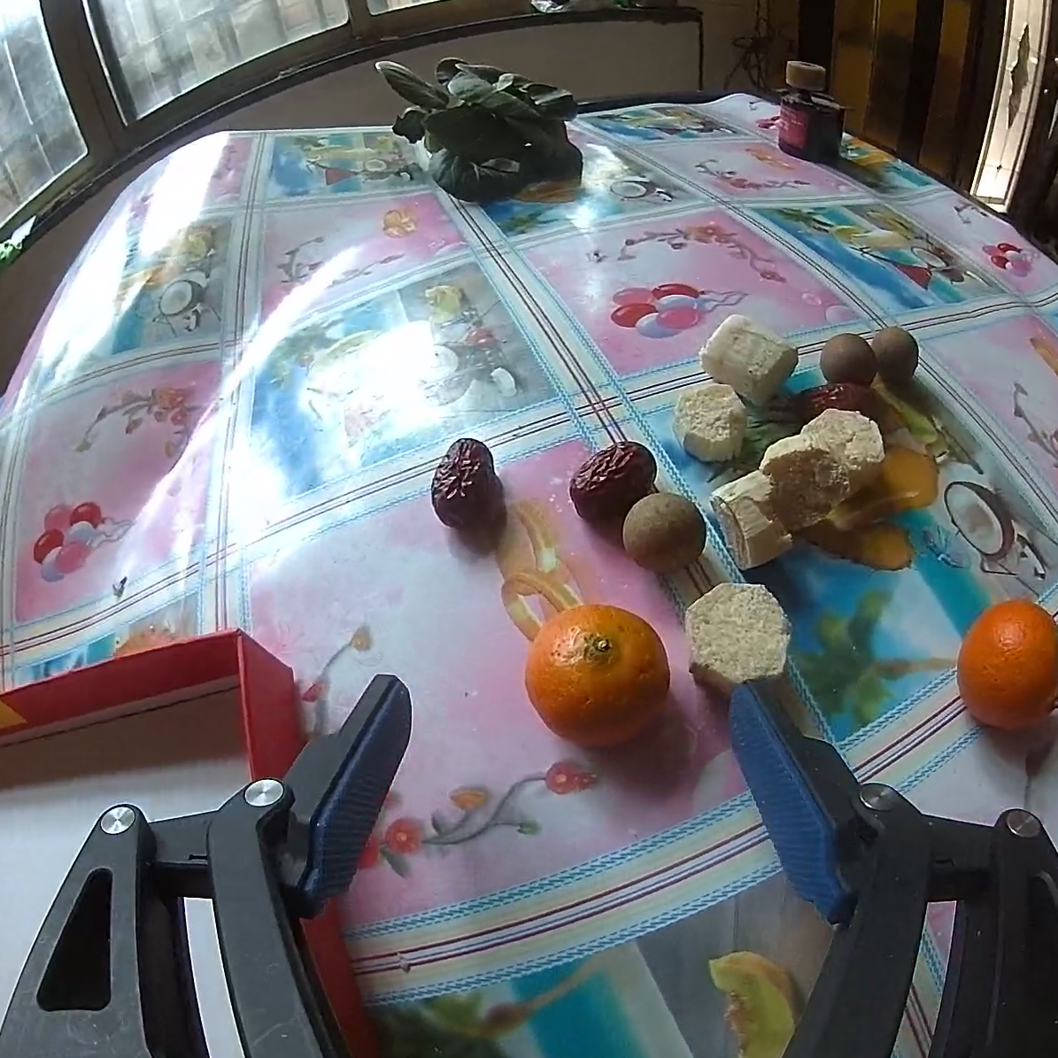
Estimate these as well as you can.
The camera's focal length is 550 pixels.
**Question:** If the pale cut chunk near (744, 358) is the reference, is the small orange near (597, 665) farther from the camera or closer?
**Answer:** Closer

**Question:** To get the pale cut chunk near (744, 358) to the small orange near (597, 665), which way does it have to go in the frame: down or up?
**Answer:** Down

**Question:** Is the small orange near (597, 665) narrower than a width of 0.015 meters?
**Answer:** Nope

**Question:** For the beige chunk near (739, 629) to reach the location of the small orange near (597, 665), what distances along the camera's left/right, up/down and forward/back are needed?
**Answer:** 0.03 meters to the left / 0.01 meters down / 0.01 meters back

